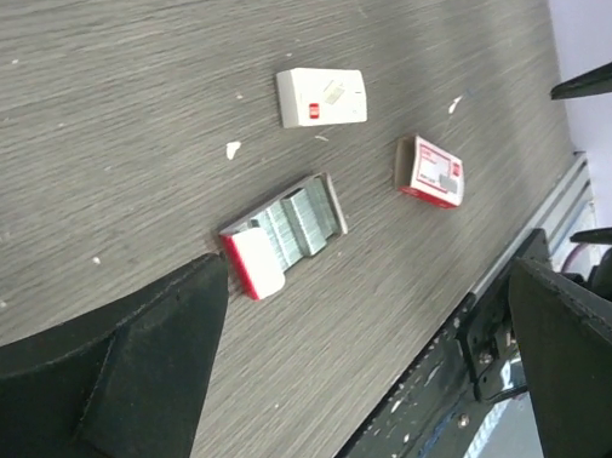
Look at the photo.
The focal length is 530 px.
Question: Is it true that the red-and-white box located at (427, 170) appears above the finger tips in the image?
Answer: Yes.

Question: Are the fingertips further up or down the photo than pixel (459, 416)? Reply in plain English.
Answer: The fingertips are further up in the photo.

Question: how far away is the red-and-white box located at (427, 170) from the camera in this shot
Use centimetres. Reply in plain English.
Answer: Along the camera's viewing axis, the red-and-white box located at (427, 170) is 37.0 cm out.

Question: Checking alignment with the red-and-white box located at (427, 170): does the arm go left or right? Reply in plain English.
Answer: Measured against the claw, the red-and-white box located at (427, 170) lies right.

